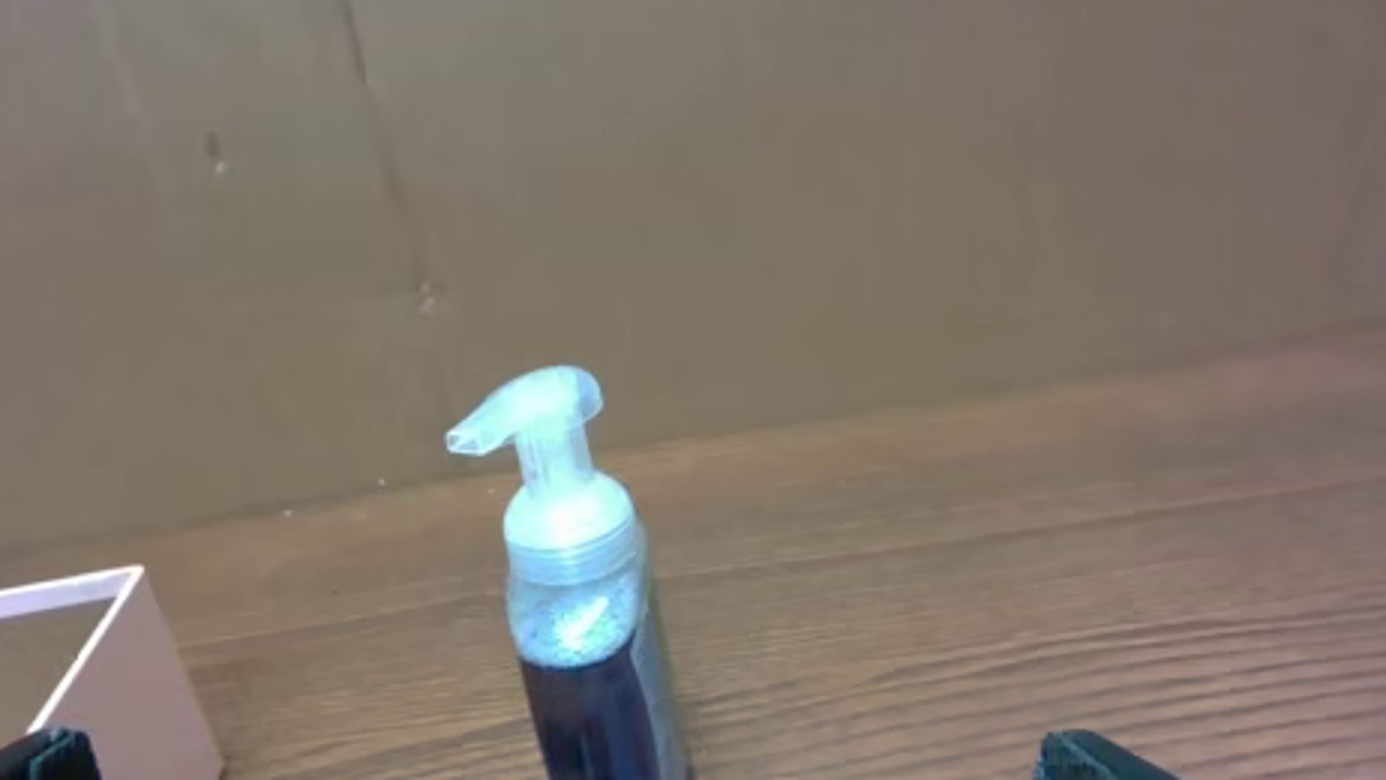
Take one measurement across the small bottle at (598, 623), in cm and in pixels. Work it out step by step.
True span ≈ 4.6 cm
Opposite edges: (518, 648), (656, 606)
Span in pixels = √((656 − 518)² + (648 − 606)²) = 144 px
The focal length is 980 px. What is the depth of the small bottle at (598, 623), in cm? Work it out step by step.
Distance = focal length × true span / span in pixels = 980 × 4.6 / 144 = 31.3 cm
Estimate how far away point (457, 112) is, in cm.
55.4
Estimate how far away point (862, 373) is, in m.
0.608
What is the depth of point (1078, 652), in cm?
38.4
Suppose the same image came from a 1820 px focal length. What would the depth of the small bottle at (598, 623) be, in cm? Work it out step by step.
Distance = focal length × true span / span in pixels = 1820 × 4.6 / 144 = 58.1 cm
